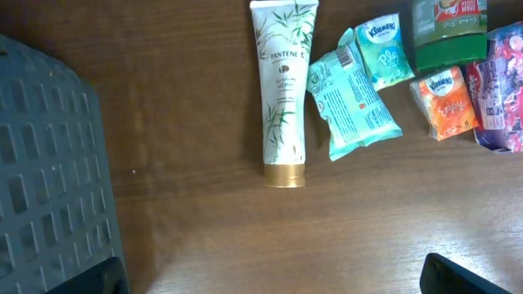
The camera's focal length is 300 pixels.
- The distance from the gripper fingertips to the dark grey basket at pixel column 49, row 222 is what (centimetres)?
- 23.7cm from the fingertips.
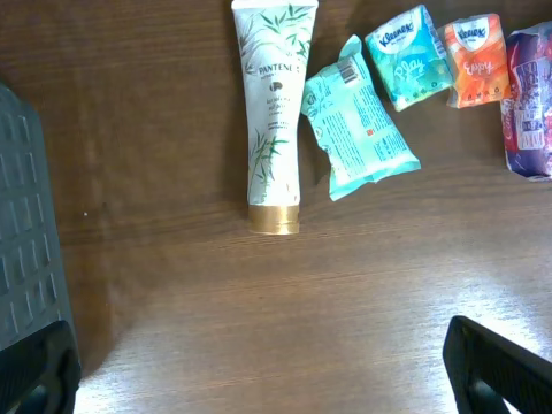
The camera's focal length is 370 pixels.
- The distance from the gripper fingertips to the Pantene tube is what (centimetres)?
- 30.5cm from the fingertips.
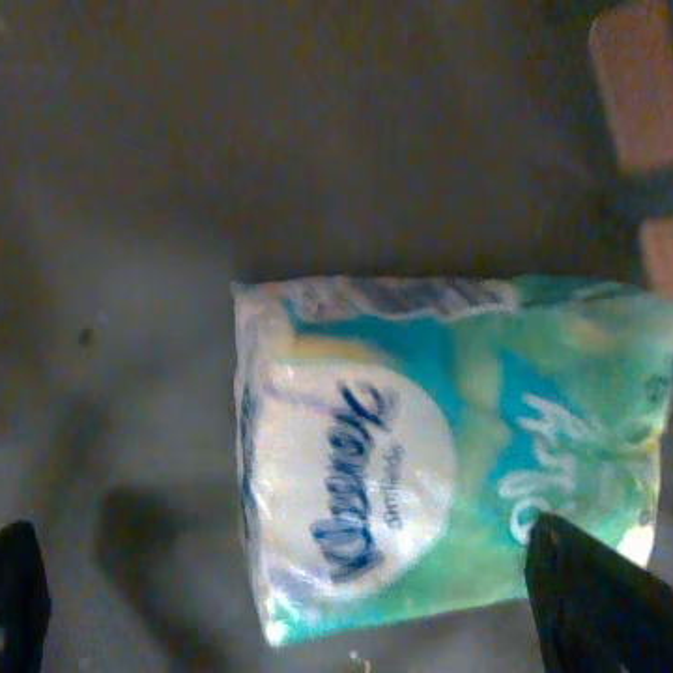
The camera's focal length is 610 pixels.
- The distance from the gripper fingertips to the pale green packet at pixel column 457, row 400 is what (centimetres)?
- 3.6cm from the fingertips.
